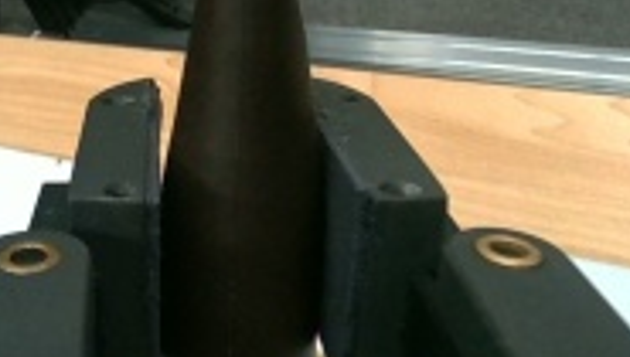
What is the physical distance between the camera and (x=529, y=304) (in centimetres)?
7.3

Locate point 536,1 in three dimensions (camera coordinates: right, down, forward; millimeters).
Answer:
(368, -304, 1349)

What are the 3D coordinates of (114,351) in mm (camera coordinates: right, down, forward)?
(-22, 19, 80)

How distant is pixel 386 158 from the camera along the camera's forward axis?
3.53 inches

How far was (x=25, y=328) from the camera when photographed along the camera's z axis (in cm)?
6.2

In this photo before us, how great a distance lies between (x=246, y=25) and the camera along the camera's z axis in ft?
0.286

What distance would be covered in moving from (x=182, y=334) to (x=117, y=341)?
0.037 feet

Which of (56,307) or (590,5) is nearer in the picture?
(56,307)

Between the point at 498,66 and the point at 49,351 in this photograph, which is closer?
the point at 49,351

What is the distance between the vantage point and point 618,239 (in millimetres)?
323

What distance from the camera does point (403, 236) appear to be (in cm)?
8.2

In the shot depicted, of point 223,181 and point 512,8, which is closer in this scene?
point 223,181

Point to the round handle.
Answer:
(243, 8)

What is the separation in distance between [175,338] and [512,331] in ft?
0.133

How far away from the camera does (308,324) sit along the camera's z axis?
0.094m

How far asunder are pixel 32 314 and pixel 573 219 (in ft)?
0.976

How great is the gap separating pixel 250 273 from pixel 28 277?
28mm

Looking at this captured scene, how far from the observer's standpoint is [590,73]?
1217 mm
